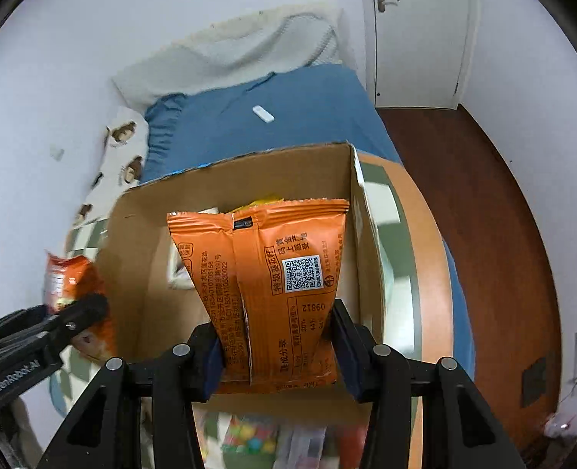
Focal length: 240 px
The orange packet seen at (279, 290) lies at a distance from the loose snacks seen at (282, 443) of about 24.5 centimeters.
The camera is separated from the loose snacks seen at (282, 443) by 19.3 centimeters.
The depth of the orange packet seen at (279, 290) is 8.4 centimeters.
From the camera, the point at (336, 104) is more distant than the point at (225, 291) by 86.7 centimeters.
